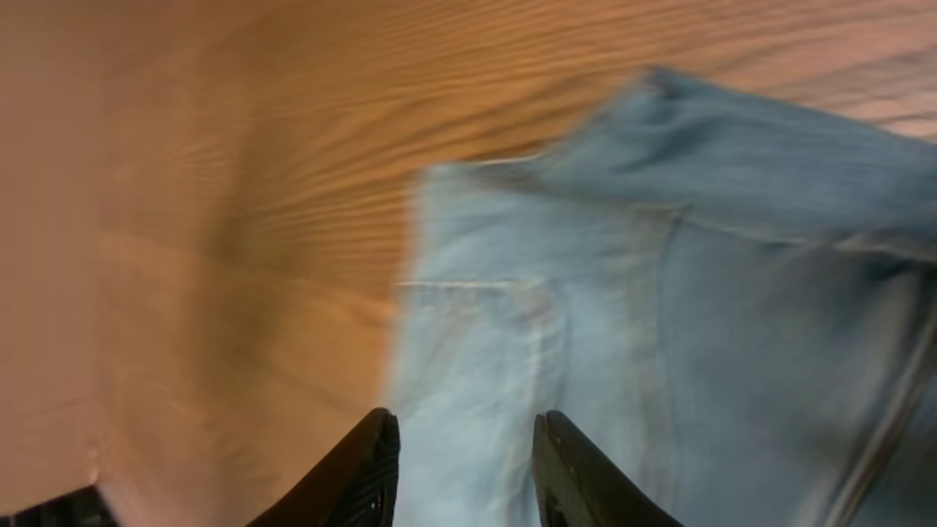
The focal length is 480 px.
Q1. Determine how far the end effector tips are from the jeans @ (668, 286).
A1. 11.4 cm.

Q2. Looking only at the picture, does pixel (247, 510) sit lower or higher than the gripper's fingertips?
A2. Lower.

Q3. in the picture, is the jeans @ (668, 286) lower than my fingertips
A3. No.

